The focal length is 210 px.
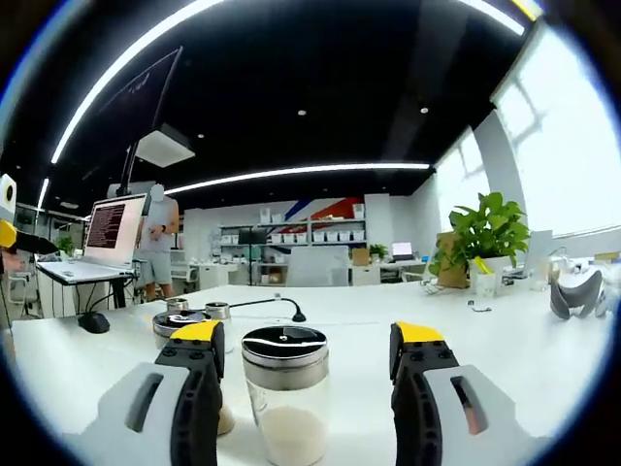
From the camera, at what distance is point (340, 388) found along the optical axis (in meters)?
0.20

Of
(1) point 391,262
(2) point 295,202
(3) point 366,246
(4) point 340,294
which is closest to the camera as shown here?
(4) point 340,294

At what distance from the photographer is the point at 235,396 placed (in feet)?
0.58

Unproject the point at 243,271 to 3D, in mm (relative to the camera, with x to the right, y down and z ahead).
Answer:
(-1405, 834, 4202)

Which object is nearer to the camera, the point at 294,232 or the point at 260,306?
the point at 260,306

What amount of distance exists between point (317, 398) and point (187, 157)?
12.257ft

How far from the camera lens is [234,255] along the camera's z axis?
490.4 centimetres

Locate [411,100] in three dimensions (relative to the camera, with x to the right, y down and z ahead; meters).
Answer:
(1.383, -1.767, 2.060)

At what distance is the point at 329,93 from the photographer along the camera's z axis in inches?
81.90

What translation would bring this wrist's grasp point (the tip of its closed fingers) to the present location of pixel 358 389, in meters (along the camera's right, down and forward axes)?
(0.051, 0.142, 0.068)

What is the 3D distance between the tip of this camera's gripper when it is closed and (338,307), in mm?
557

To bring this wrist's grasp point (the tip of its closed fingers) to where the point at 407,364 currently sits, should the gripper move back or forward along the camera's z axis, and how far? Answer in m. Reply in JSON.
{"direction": "back", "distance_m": 0.065}

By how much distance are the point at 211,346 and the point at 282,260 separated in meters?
5.30

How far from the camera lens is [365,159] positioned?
3.77 m

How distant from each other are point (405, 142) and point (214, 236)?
4.96m

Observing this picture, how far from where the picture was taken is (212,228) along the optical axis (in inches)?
203.54

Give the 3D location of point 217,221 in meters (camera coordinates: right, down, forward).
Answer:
(-2.483, -0.295, 5.235)

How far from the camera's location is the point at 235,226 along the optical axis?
517.8 cm

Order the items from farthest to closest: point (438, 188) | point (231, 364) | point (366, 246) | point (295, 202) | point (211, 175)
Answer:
point (295, 202) > point (366, 246) > point (211, 175) > point (438, 188) > point (231, 364)

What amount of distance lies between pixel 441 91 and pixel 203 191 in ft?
17.71

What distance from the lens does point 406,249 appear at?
3117 millimetres

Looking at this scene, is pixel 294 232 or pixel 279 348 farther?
pixel 294 232

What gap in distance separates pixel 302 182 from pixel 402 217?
2.73 meters

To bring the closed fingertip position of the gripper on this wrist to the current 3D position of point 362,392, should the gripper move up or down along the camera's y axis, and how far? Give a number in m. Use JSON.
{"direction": "down", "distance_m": 0.141}

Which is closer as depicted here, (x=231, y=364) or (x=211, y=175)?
(x=231, y=364)

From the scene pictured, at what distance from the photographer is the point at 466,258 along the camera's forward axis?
0.58 metres

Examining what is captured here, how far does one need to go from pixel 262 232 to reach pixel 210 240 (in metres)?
2.03
